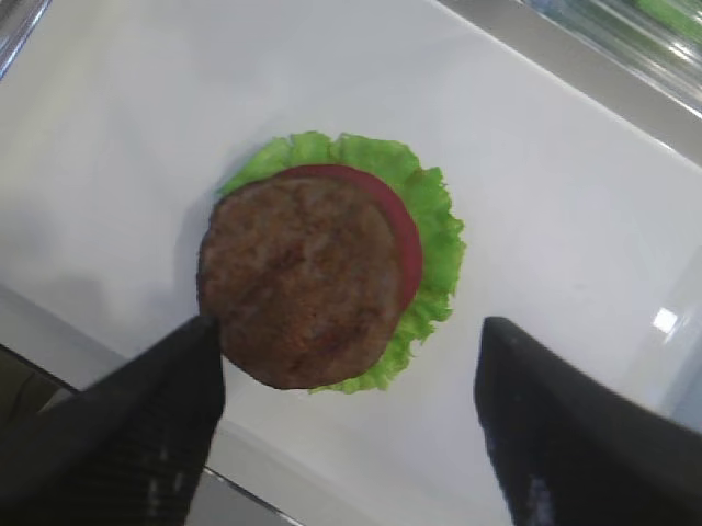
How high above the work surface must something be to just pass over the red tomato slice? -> 3.4 centimetres
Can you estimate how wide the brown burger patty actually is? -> 8.7 centimetres
